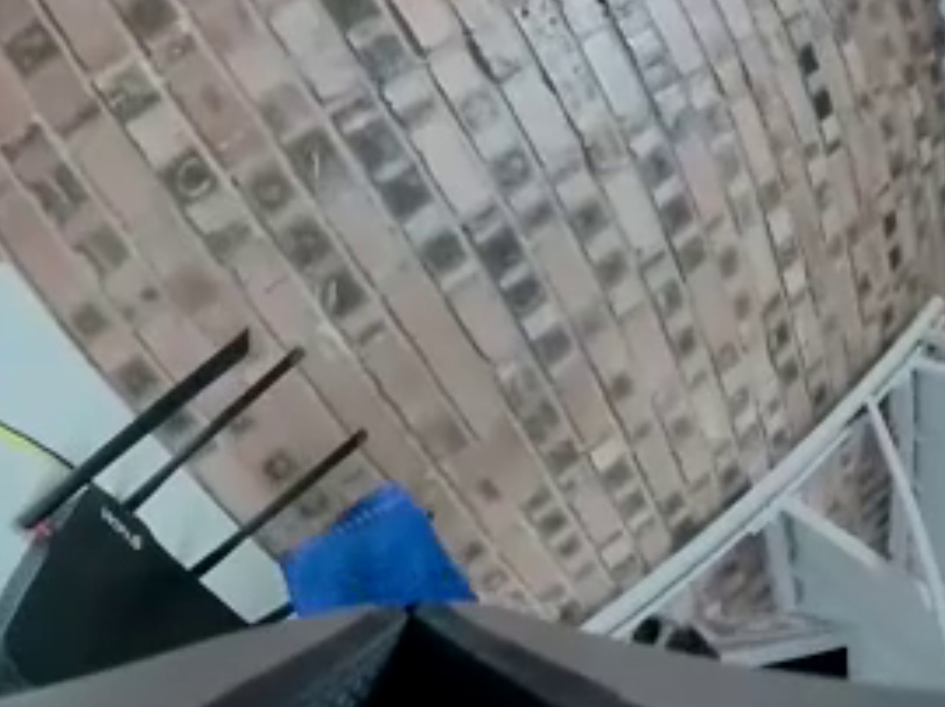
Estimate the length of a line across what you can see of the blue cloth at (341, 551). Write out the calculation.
Physical size ≈ 6.4 cm
Opposite edges: (287, 556), (440, 543)
Size in pixels = √((440 − 287)² + (556 − 543)²) = 154 px
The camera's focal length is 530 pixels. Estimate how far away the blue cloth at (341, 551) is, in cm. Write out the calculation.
Distance from the camera = focal length × physical size / size in pixels = 530 × 6.4 / 154 = 22.0 cm
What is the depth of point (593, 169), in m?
0.64
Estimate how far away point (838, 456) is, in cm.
95.3
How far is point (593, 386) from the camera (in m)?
0.72
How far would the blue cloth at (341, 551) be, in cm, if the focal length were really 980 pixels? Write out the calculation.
Distance from the camera = focal length × physical size / size in pixels = 980 × 6.4 / 154 = 40.7 cm
